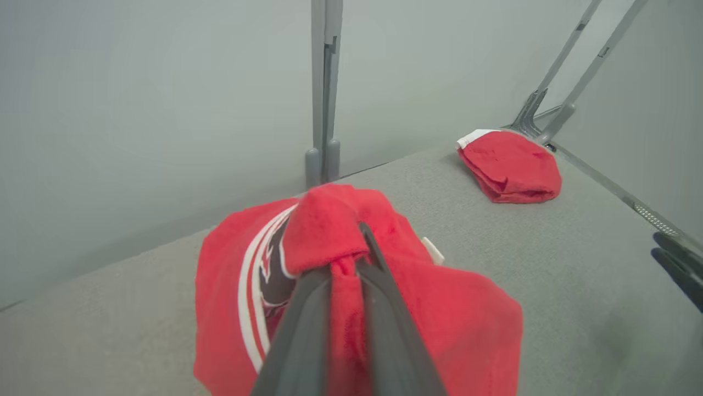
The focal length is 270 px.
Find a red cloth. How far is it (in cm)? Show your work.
Position in the image: (511, 164)
Opposite edges: (493, 130), (531, 202)
Span in pixels = sqrt((531 - 493)^2 + (202 - 130)^2) = 81 px
Physical span: about 14.8 cm
Distance = focal length * physical span / span in pixels = 270 * 14.8 / 81 = 49.3 cm
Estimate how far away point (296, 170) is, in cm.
74.3
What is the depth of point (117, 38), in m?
0.358
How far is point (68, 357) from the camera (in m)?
0.261
